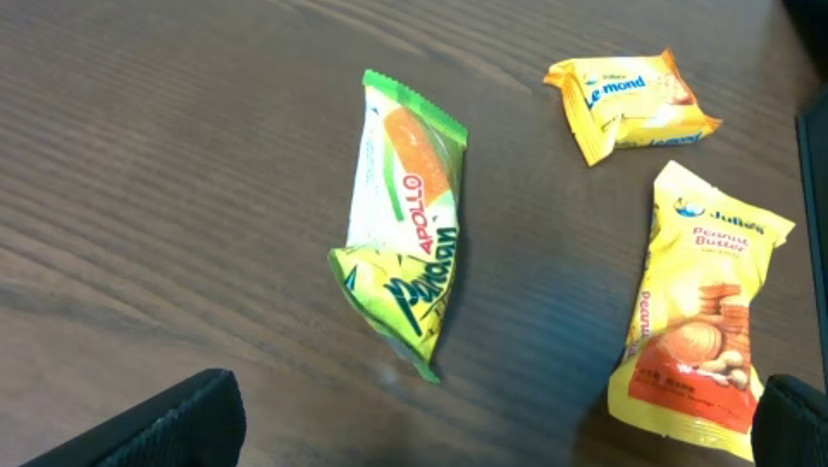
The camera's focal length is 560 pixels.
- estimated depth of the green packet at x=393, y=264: 8 inches
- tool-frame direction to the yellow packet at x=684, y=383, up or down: down
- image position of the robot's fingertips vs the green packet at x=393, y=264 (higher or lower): lower
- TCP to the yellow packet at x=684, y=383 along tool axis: 3 inches
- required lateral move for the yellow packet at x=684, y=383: right
